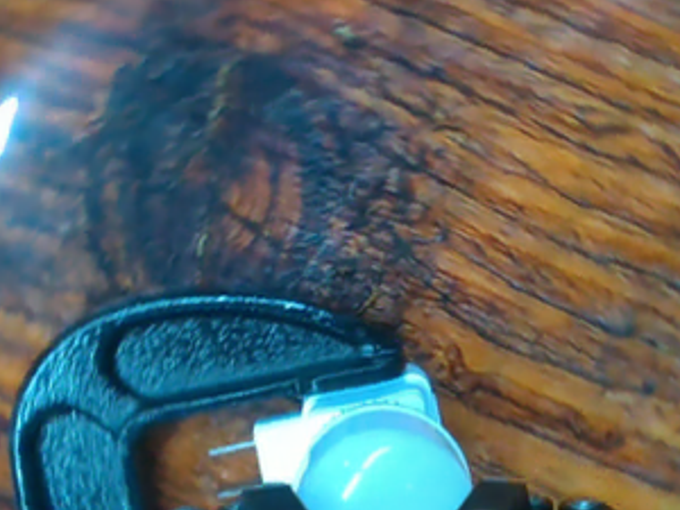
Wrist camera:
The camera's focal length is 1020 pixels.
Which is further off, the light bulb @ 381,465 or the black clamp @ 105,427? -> black clamp
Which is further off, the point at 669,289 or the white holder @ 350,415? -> point at 669,289
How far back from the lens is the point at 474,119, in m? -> 0.365
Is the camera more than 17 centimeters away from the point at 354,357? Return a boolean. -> true
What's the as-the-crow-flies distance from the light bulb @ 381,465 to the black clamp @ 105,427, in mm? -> 127
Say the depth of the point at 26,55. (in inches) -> 14.4
